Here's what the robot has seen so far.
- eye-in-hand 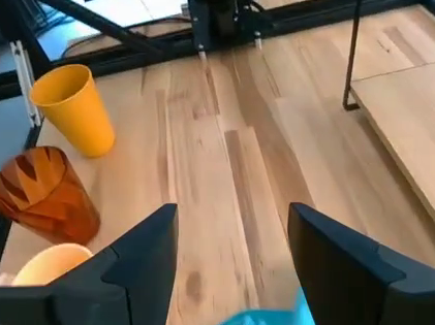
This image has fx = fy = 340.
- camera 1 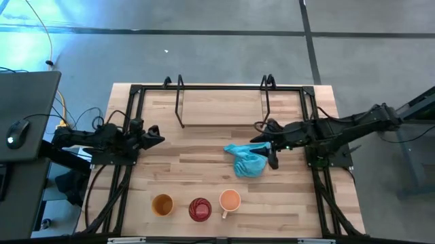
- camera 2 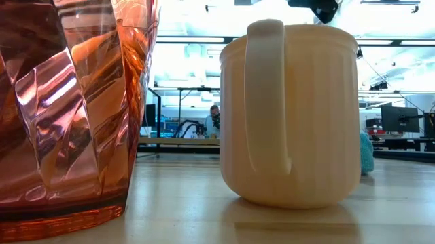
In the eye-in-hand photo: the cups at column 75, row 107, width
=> 0.075 meters.
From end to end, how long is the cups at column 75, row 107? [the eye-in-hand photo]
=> 0.141 meters.
